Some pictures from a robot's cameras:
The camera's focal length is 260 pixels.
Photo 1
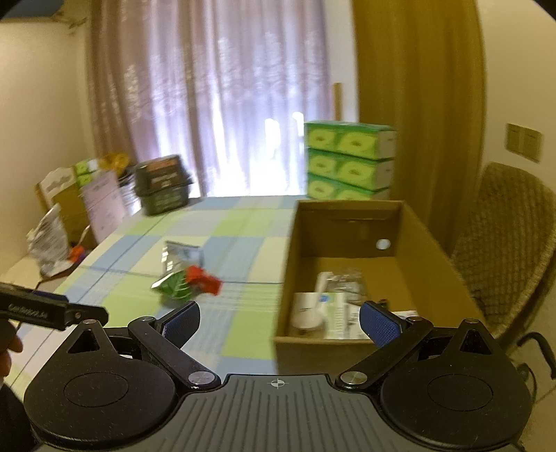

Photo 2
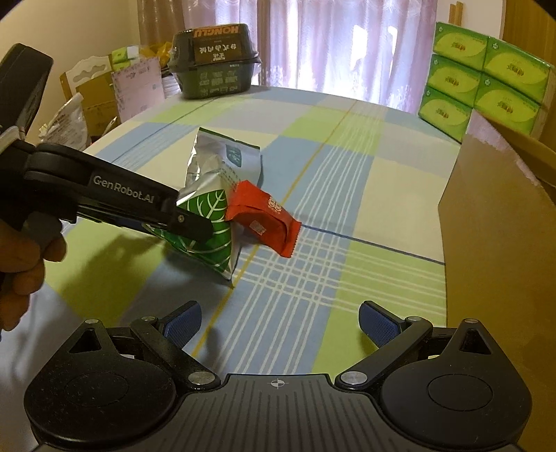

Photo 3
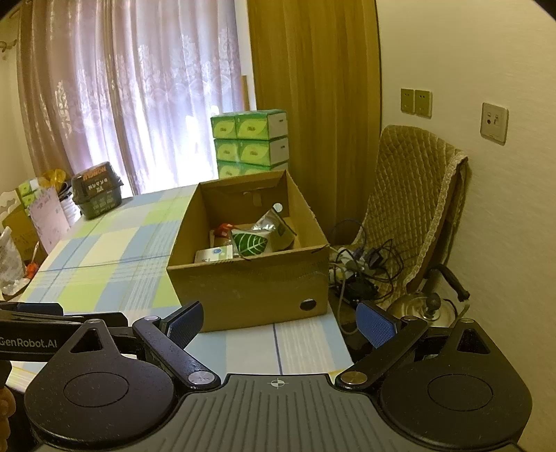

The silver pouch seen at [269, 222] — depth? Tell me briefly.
It's about 52cm away.

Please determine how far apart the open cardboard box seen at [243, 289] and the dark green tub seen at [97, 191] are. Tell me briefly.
That's roughly 78cm.

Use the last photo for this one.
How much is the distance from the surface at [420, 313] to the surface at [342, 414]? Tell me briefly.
About 62cm apart.

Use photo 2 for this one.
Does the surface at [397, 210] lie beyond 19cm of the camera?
Yes.

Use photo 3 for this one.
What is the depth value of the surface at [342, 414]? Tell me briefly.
The depth is 5cm.

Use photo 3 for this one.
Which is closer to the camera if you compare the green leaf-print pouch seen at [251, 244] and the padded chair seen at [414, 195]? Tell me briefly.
It looks like the green leaf-print pouch is nearer.

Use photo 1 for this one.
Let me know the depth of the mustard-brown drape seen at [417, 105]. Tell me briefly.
The depth is 67cm.

